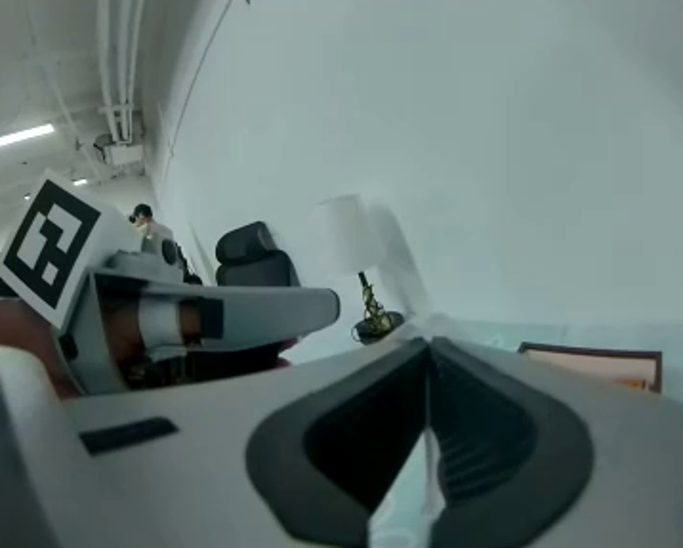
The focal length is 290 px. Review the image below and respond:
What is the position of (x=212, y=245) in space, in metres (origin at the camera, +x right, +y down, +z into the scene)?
(-1.032, -0.193, 2.359)

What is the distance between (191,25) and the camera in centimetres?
139.8

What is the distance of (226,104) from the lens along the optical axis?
126.4 cm

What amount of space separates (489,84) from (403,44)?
22.2 cm

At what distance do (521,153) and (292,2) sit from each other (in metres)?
0.835

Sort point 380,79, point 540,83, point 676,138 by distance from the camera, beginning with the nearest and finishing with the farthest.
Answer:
point 676,138 → point 540,83 → point 380,79

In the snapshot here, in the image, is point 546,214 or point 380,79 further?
point 380,79

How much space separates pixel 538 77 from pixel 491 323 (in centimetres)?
52.9

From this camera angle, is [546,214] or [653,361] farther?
[546,214]

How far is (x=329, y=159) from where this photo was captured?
80.8 cm

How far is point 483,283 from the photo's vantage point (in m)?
0.590

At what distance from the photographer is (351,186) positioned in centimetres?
78.0

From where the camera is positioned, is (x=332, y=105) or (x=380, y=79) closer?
(x=380, y=79)

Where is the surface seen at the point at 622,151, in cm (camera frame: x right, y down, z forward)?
(41.3, -16.2, 26.7)

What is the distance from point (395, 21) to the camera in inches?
17.87

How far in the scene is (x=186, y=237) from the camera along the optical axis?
3.411m

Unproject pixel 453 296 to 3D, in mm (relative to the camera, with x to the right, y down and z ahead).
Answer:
(265, 64, 677)

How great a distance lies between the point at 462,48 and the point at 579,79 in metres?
0.224

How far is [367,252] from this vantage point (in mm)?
675

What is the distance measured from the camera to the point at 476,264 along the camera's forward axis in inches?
22.93

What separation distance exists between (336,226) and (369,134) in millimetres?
240

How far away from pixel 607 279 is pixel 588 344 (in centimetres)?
12.6

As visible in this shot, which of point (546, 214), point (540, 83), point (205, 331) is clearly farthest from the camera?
point (546, 214)
